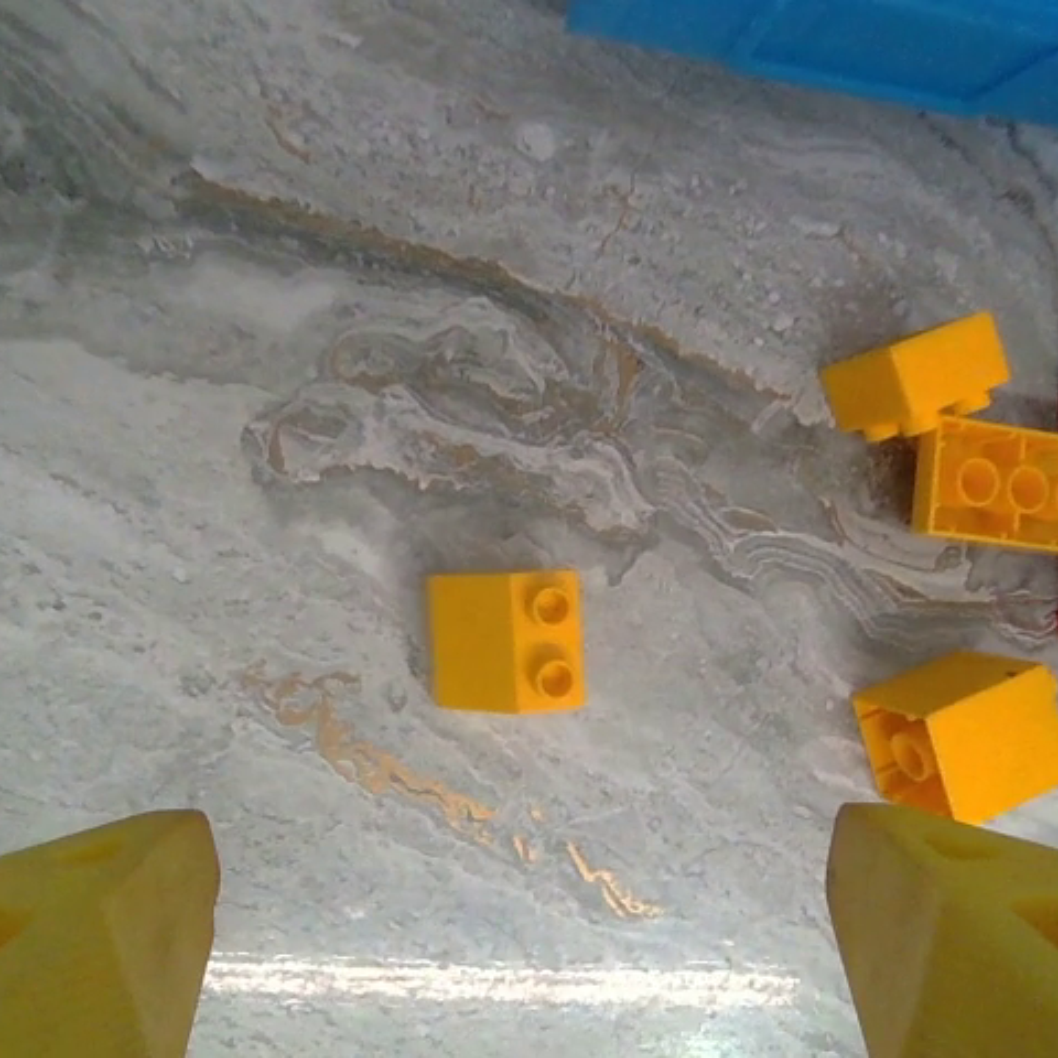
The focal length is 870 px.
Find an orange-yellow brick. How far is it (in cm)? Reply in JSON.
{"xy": [889, 391], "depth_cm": 21.8}
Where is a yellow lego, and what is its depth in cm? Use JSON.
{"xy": [508, 640], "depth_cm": 19.3}
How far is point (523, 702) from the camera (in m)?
0.192
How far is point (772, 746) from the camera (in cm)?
23.8
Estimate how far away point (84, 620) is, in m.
0.199
